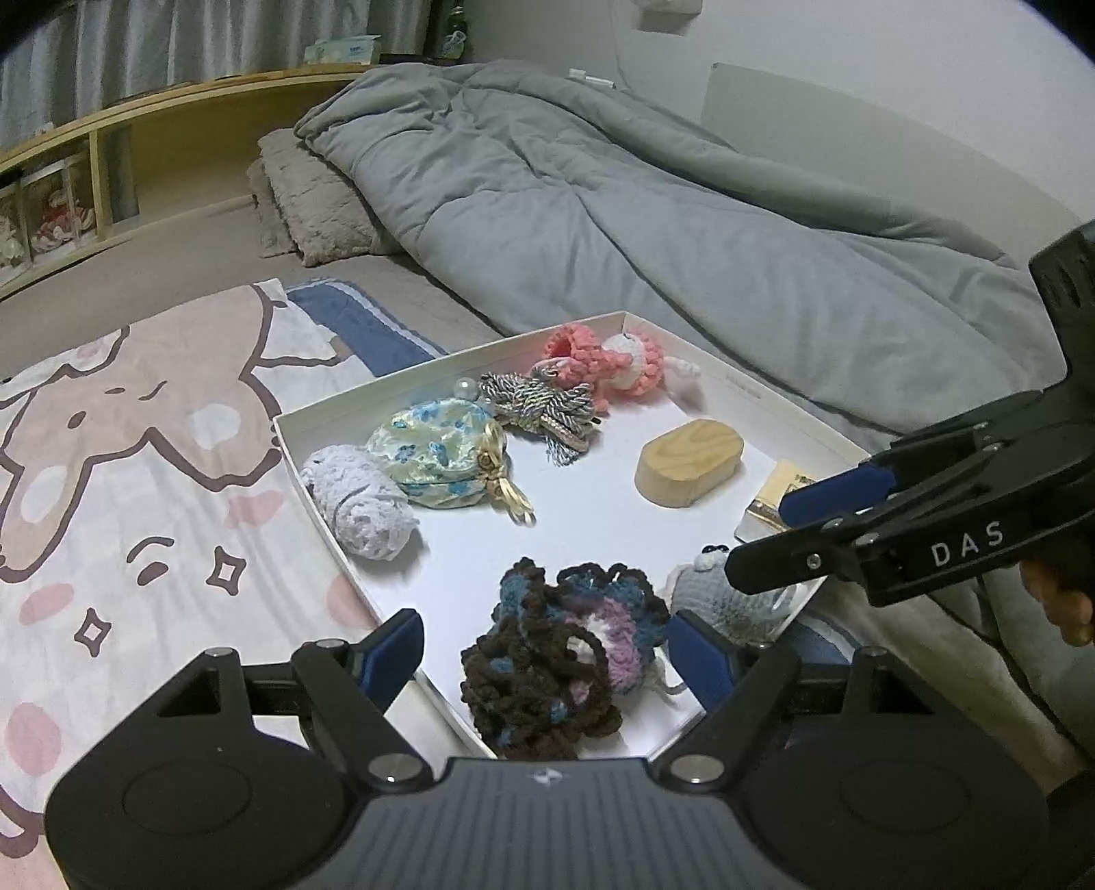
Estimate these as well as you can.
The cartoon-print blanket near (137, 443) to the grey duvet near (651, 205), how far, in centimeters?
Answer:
53.0 cm
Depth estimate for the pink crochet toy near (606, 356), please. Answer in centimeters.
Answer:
36.4 cm
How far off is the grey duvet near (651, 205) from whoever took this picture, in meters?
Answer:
0.463 m
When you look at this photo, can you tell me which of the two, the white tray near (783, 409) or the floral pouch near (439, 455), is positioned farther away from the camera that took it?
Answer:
The white tray
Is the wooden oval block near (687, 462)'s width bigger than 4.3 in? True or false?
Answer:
False
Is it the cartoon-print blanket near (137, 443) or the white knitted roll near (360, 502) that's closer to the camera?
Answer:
The white knitted roll
